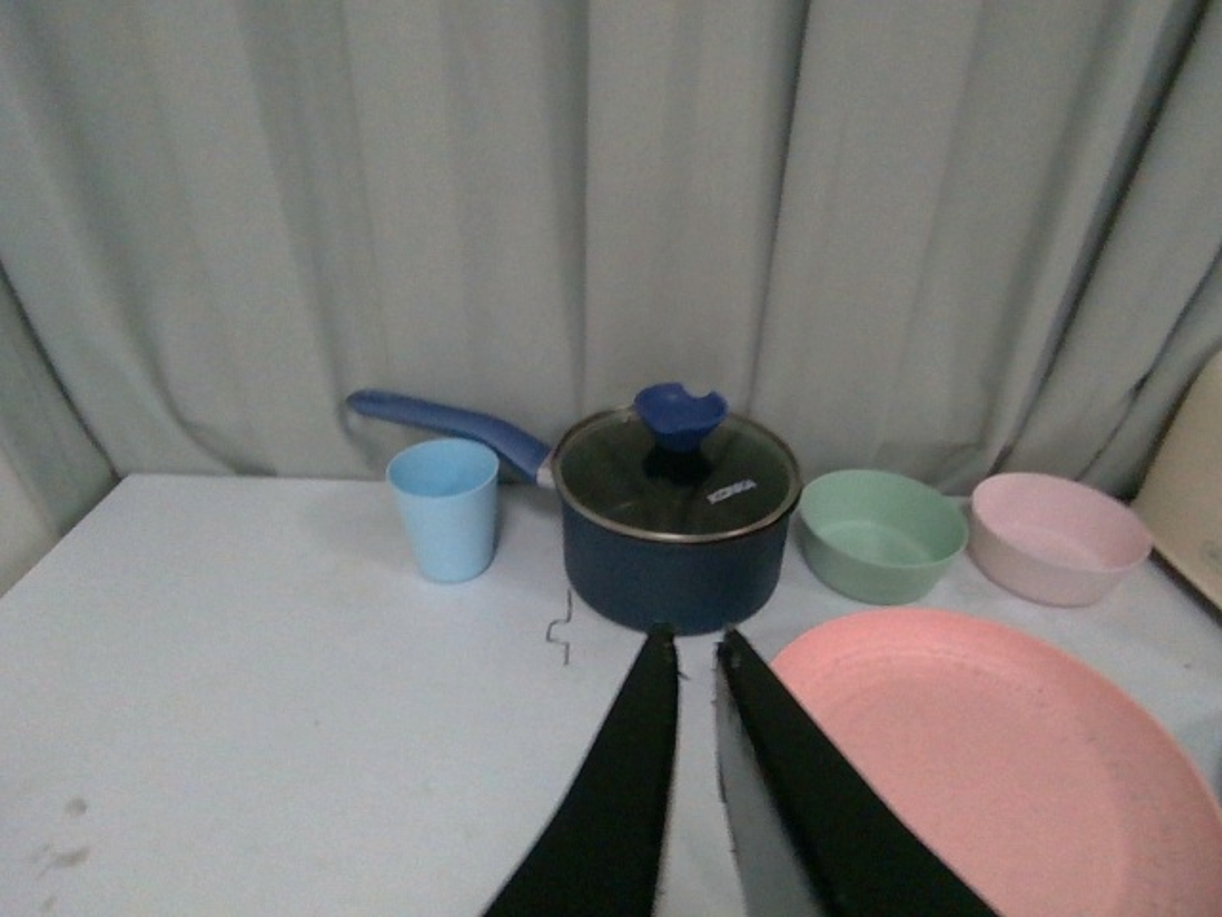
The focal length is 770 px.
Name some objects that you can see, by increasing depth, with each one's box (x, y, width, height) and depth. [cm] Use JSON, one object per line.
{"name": "pink plate", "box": [773, 608, 449, 309], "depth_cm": 41.4}
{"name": "dark blue saucepan", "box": [348, 384, 454, 250], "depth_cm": 47.0}
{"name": "light blue cup", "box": [386, 439, 112, 144], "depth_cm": 55.6}
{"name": "pink bowl", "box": [968, 474, 183, 132], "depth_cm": 59.8}
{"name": "green bowl", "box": [798, 470, 170, 134], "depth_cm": 59.9}

